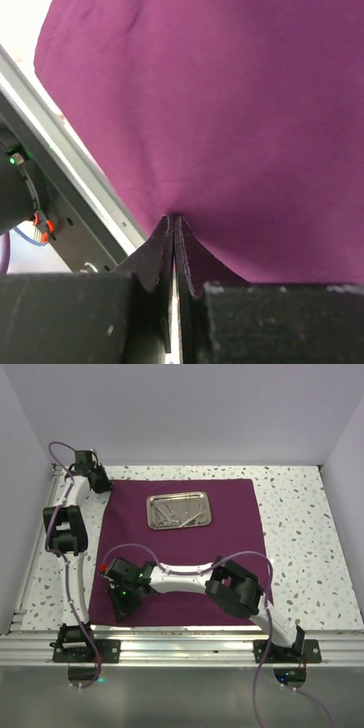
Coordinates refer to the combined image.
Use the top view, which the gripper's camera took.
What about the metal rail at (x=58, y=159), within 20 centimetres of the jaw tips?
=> yes
